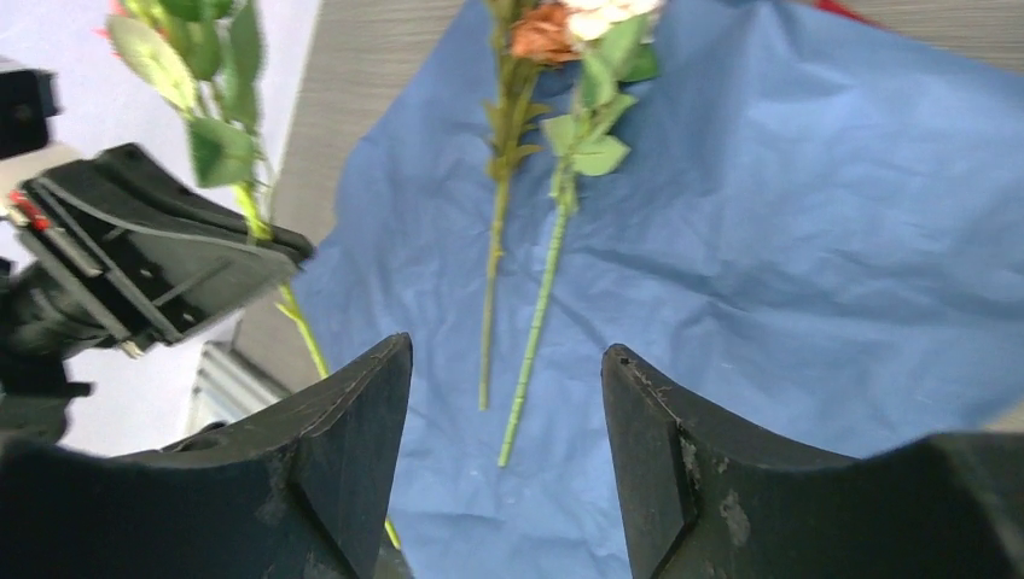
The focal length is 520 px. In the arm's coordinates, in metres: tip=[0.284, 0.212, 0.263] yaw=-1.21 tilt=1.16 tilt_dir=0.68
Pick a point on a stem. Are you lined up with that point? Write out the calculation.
Stem: pixel (563, 181)
Going straight down, the gripper lands at: (725, 367)
Gap right in the picture ≈ -0.111 m
Gap up in the picture ≈ 0.149 m
Picture right, in the arm's axes = (cos(yaw), sin(yaw)) = (cos(-1.21), sin(-1.21)) = (0.353, -0.936)
Picture up, in the arm's axes = (-sin(yaw), cos(yaw)) = (0.936, 0.353)
Move = gap right * picture right + gap up * picture up = -0.111 * (0.353, -0.936) + 0.149 * (0.936, 0.353) = (0.100, 0.156) m
New position = tip + move = (0.284, 0.212) + (0.100, 0.156) = (0.384, 0.368) m
Length of the move = sqrt(0.100^2 + 0.156^2) = 0.185 m
Lined up (within 0.02 m)? 0.185 >= 0.02, so no
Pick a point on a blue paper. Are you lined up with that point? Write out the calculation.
Blue paper: pixel (795, 253)
Going straight down, the gripper lands at: (725, 367)
Gap right in the picture ≈ 0.051 m
Gap up in the picture ≈ 0.063 m
Picture right, in the arm's axes = (cos(yaw), sin(yaw)) = (cos(-1.21), sin(-1.21)) = (0.353, -0.936)
Picture up, in the arm's axes = (-sin(yaw), cos(yaw)) = (0.936, 0.353)
Move = gap right * picture right + gap up * picture up = 0.051 * (0.353, -0.936) + 0.063 * (0.936, 0.353) = (0.077, -0.025) m
New position = tip + move = (0.284, 0.212) + (0.077, -0.025) = (0.361, 0.187) m
Length of the move = sqrt(0.077^2 + (-0.025)^2) = 0.081 m
Lined up (within 0.02 m)? 0.081 >= 0.02, so no
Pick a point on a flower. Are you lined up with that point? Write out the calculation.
Flower: pixel (542, 42)
Going straight down, the gripper lands at: (725, 367)
Gap right in the picture ≈ -0.106 m
Gap up in the picture ≈ 0.249 m
Picture right, in the arm's axes = (cos(yaw), sin(yaw)) = (cos(-1.21), sin(-1.21)) = (0.353, -0.936)
Picture up, in the arm's axes = (-sin(yaw), cos(yaw)) = (0.936, 0.353)
Move = gap right * picture right + gap up * picture up = -0.106 * (0.353, -0.936) + 0.249 * (0.936, 0.353) = (0.196, 0.187) m
New position = tip + move = (0.284, 0.212) + (0.196, 0.187) = (0.480, 0.399) m
Length of the move = sqrt(0.196^2 + 0.187^2) = 0.271 m
Lined up (within 0.02 m)? 0.271 >= 0.02, so no
